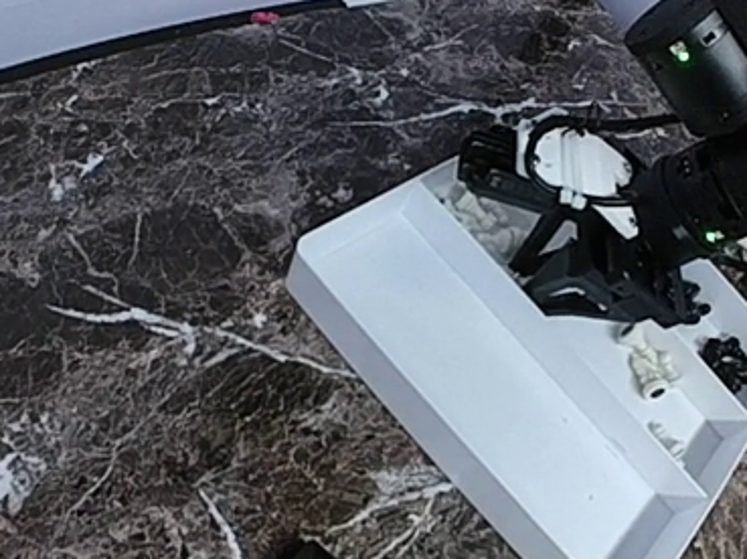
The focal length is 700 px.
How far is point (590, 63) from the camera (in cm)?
65.0
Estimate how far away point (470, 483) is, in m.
0.347
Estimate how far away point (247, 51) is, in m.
0.472
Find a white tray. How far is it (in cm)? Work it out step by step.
Pixel: (519, 397)
Edges: (410, 183), (707, 510)
Size in the image = √((707 − 410)² + (510 − 183)²) = 442 px
Real size ≈ 26.7 cm
Depth = focal length × real size ÷ size in the image = 700 × 26.7 ÷ 442 = 42.3 cm
